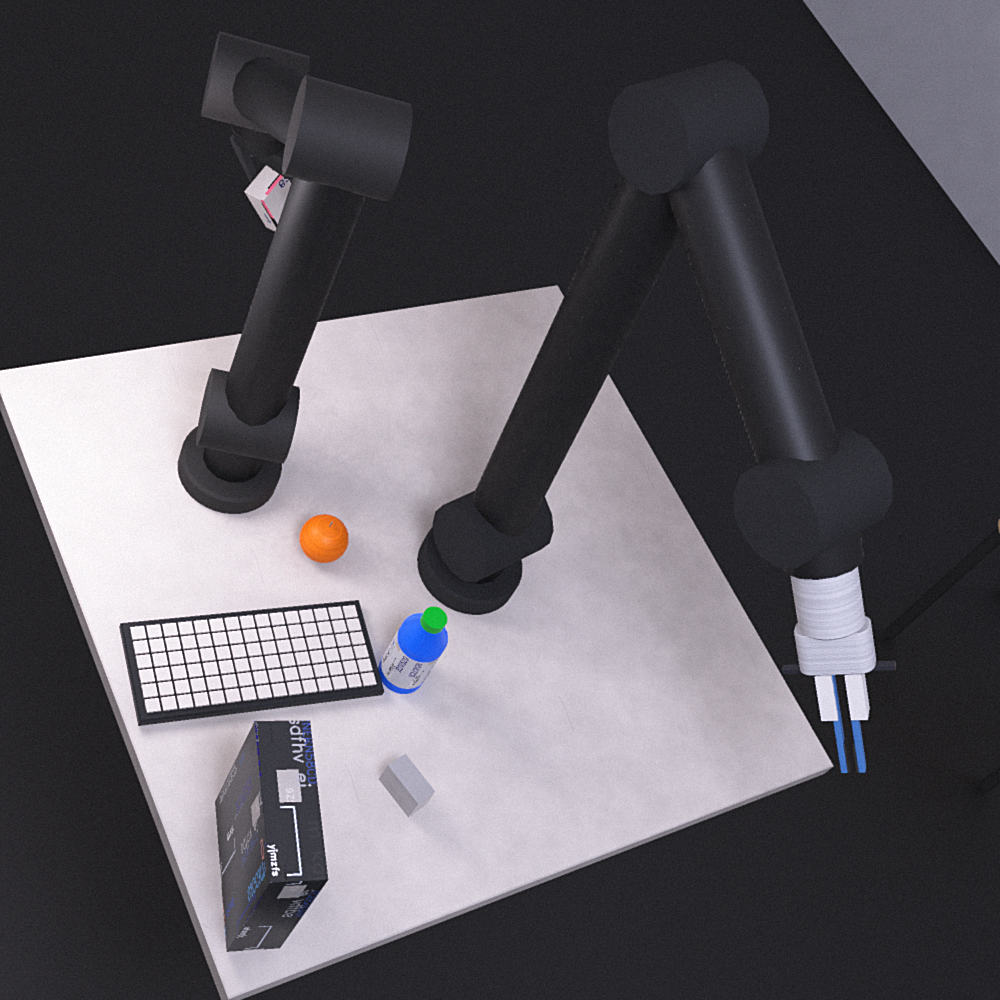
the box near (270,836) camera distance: 1.5 meters
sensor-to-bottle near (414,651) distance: 1.8 meters
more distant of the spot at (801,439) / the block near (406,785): The block near (406,785)
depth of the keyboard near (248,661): 1.9 meters
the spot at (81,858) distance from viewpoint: 2.5 meters
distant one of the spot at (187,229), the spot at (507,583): The spot at (187,229)
